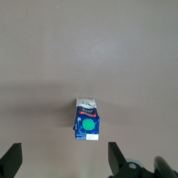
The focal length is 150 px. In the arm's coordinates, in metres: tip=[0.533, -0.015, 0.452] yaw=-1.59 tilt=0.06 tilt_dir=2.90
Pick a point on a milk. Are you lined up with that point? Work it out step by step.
Milk: at (87, 124)
Going straight down, the gripper lands at: (72, 87)
Gap right in the image ≈ 0.046 m
Gap up in the image ≈ -0.081 m
Image right, in the arm's axes = (cos(yaw), sin(yaw)) = (cos(-1.59), sin(-1.59)) = (-0.019, -1.000)
Image up, in the arm's axes = (-sin(yaw), cos(yaw)) = (1.000, -0.019)
Move = gap right × image right + gap up × image up = 0.046 × (-0.019, -1.000) + (-0.081) × (1.000, -0.019) = (-0.082, -0.044) m
Target = tip + move = (0.533, -0.015) + (-0.082, -0.044) = (0.451, -0.059) m
Distance to move = √((-0.082)² + (-0.044)²) = 0.093 m
Lined up (within 0.02 m)? 0.093 ≥ 0.02, so no
